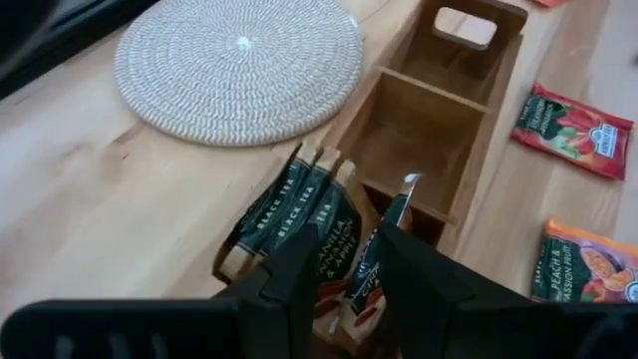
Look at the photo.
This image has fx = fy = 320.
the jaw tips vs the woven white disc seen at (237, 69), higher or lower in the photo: lower
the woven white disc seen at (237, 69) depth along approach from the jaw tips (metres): 0.165
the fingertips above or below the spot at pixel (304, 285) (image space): above
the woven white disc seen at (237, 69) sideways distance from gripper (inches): left: 2.9
